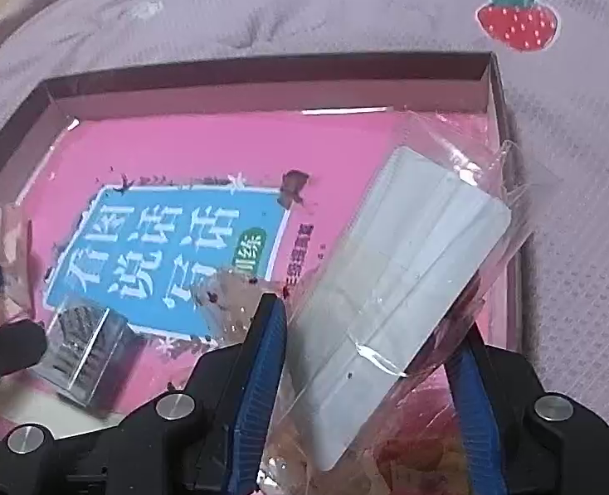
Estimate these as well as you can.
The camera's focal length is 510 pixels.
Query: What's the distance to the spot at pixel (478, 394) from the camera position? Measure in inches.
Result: 3.5 inches.
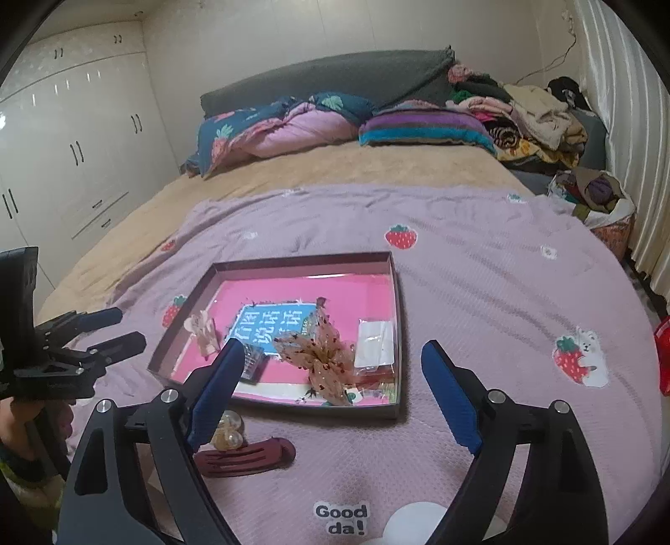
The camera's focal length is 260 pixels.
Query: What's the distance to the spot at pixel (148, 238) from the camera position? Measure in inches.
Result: 29.5 inches.
